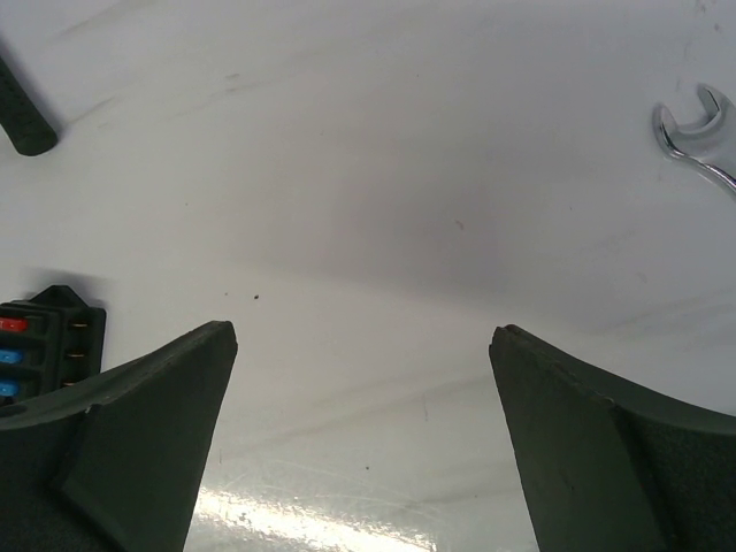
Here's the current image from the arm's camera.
Is the silver open-ended wrench located on the left relative to the gripper in this image?
No.
Estimate how much forward motion is left before the fingertips come level with the silver open-ended wrench. Reply in plain English.
The approach depth from the fingertips to the silver open-ended wrench is about 10.4 cm.
Before grasping the red fuse, does the gripper need to go left?
Yes.
remaining gripper advance to the red fuse? Reply in plain English.
For the fingertips to be even with the red fuse, the arm must advance 3.7 cm.
